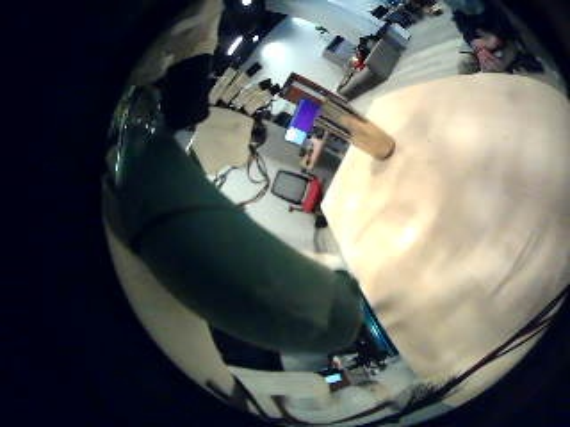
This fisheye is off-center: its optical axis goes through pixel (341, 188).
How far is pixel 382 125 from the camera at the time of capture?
56.6 cm

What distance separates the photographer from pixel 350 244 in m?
0.477

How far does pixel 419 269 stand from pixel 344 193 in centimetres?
46.2

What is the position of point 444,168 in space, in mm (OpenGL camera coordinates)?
(248, 48, -273)

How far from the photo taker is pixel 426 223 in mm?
273

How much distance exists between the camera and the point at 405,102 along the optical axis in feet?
1.542

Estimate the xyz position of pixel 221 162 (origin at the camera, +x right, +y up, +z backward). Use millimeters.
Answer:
(-197, 41, -168)

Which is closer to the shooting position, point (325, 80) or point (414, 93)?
point (414, 93)

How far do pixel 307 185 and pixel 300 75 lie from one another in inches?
138.69

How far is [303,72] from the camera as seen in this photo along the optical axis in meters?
3.137

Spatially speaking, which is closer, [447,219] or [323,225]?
[447,219]

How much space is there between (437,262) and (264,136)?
43.3cm

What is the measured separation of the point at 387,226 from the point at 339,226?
0.266 metres

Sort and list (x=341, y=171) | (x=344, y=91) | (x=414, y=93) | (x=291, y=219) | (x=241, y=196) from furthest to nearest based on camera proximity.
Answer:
(x=344, y=91), (x=291, y=219), (x=241, y=196), (x=341, y=171), (x=414, y=93)

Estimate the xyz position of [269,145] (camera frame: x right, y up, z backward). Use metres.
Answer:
(-1.341, 0.796, -2.216)

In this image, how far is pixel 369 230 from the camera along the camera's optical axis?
16.63 inches

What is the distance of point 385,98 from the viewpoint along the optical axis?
24.16 inches

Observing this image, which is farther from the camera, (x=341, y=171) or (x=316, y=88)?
(x=316, y=88)

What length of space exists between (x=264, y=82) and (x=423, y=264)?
477 millimetres

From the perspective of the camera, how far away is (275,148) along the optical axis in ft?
7.473

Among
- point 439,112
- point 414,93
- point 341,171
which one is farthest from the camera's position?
point 341,171

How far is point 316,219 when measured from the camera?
2397 millimetres

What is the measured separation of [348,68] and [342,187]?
4.150 metres
